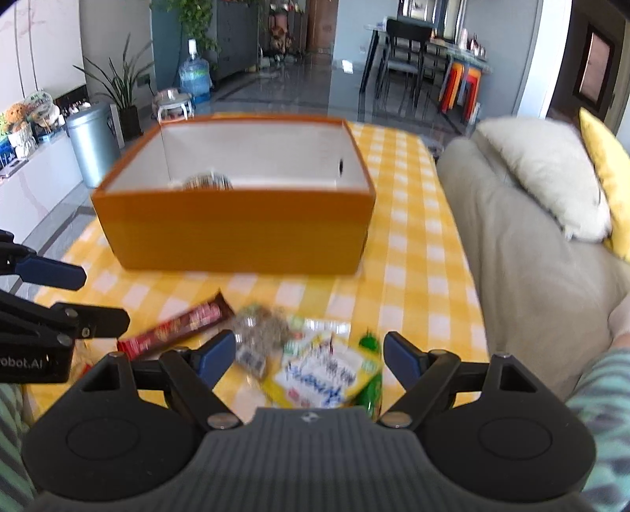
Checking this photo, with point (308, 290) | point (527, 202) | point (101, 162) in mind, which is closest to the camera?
point (308, 290)

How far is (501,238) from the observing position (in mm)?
511

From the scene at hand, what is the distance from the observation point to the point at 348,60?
12.554ft

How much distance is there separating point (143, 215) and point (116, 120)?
1727 millimetres

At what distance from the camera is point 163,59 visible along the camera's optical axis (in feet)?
5.963

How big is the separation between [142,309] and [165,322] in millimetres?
48

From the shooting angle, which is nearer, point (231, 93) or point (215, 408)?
point (215, 408)

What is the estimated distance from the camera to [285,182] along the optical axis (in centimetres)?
47.5

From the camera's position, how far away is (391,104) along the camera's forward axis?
2.433 m

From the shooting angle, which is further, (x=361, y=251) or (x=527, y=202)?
(x=527, y=202)

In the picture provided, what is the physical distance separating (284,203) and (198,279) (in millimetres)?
141

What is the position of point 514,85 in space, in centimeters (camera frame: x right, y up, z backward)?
(161.6, 143.4, -159.4)

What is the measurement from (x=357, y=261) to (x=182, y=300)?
199 millimetres

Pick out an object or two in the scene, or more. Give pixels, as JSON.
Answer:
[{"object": "striped sleeve", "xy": [603, 398]}]

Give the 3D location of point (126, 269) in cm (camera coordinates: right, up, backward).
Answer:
(-23.4, -0.5, -32.1)

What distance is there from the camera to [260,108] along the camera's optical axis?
2049 mm

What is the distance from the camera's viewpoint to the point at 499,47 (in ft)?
5.610

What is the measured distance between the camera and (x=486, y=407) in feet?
0.182
